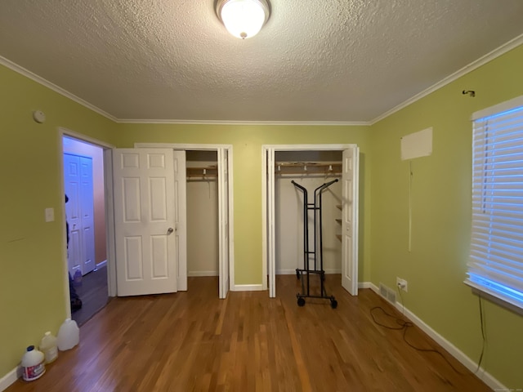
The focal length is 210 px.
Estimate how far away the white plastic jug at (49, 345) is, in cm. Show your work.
Edges: (46, 331), (50, 363)
Actual size ≈ 27.2 cm
Apparent size = √((50 - 46)² + (363 - 331)²) = 32 px
Distance from the camera = focal length · actual size / apparent size = 210 · 27.2 / 32 = 178.5 cm
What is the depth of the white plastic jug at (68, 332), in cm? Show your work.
Edges: (68, 318), (68, 350)
Actual size ≈ 29.9 cm
Apparent size = 350 - 318 = 32 px
Distance from the camera = focal length · actual size / apparent size = 210 · 29.9 / 32 = 196.2 cm
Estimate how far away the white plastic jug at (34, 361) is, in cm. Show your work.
Edges: (32, 345), (32, 381)
Actual size ≈ 28.0 cm
Apparent size = 381 - 345 = 36 px
Distance from the camera = focal length · actual size / apparent size = 210 · 28.0 / 36 = 163.3 cm
